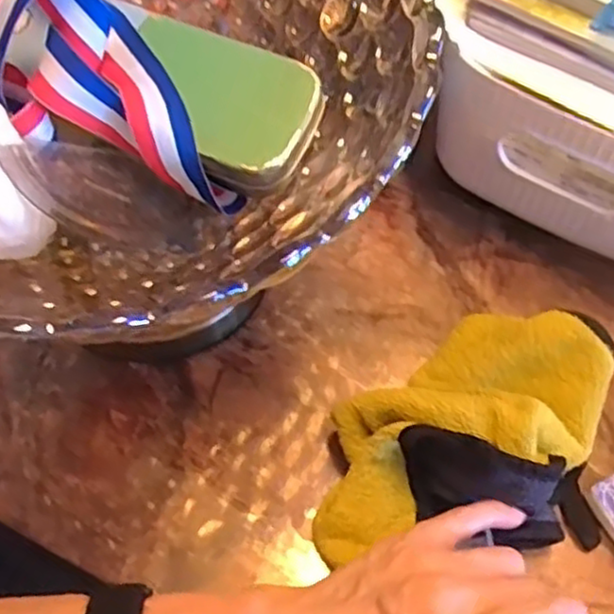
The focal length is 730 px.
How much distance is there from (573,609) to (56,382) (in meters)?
0.313

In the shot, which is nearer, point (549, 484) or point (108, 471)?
point (549, 484)

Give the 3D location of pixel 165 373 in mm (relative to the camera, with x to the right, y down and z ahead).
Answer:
(-86, 41, 445)

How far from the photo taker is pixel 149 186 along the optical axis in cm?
36.4

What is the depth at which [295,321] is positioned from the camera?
1.462ft

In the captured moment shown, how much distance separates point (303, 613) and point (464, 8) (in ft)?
1.112

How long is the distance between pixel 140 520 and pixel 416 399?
160 mm

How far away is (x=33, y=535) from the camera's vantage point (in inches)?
15.18

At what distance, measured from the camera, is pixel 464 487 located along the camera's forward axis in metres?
0.351

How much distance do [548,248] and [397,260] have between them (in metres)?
0.101

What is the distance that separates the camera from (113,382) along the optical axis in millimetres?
441

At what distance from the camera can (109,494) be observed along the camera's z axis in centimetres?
39.6

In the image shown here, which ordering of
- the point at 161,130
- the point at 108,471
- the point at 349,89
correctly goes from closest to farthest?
the point at 161,130
the point at 349,89
the point at 108,471

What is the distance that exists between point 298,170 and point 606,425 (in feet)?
0.764

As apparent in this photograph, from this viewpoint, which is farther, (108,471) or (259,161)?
(108,471)

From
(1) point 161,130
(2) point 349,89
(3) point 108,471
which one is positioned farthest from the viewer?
(3) point 108,471

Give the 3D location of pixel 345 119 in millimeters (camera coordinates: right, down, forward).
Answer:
(18, -87, 348)

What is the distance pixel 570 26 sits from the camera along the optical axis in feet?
1.325

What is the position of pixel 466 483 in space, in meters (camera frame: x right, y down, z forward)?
(0.077, 0.085, 0.349)

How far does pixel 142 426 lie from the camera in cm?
42.3

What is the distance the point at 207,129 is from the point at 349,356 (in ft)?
0.562

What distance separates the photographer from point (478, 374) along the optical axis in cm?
40.0

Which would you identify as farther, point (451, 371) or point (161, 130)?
point (451, 371)
